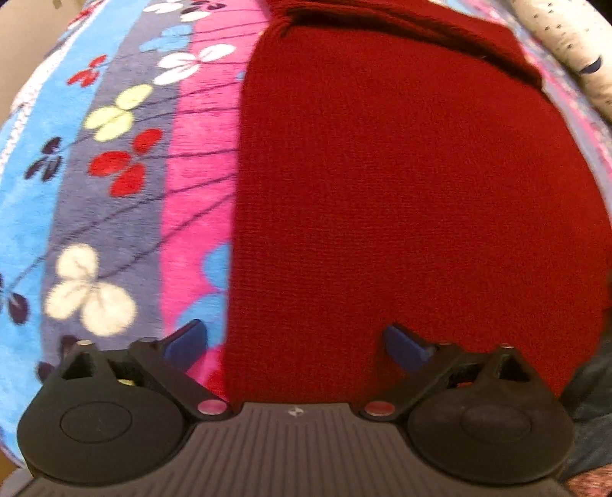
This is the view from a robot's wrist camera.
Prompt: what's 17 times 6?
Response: 17 times 6 is 102.

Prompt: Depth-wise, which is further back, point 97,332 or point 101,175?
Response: point 101,175

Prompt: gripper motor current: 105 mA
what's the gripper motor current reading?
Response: The gripper motor current is 105 mA.

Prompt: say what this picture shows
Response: A wrist camera view of an open two-finger gripper over a dark red knitted garment laid on a colorful floral striped cloth.

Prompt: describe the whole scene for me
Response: A dark red ribbed-knit piece of clothing is spread out on a fuzzy cloth with blue, grey and pink stripes and a flower pattern. A black and grey gripper with two open jaws sits along the bottom edge. Part of a cream-coloured patterned item shows in the top right corner.

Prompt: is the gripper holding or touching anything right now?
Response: The jaws are open with nothing clearly gripped between them, and I can't tell whether the tips are touching the fabric below.

